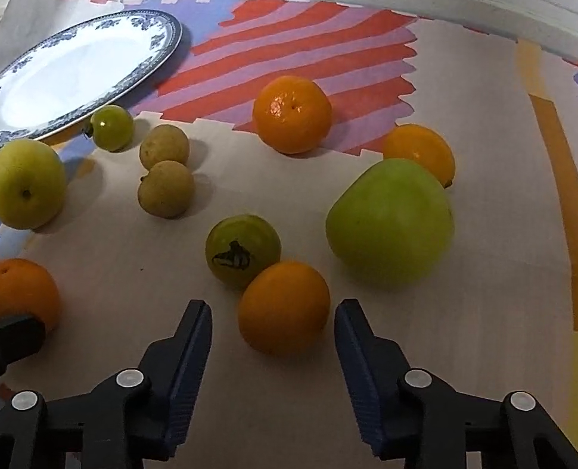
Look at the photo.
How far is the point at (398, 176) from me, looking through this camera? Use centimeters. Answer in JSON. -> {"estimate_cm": 12.6}
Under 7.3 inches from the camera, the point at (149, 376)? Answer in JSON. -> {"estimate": true}
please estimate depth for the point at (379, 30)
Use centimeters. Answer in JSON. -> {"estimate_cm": 27.8}
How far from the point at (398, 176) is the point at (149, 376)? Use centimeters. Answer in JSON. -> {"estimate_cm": 10.2}
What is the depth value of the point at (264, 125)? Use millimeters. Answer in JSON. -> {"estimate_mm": 181}
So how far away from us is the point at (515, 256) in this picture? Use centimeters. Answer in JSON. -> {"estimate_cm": 15.6}
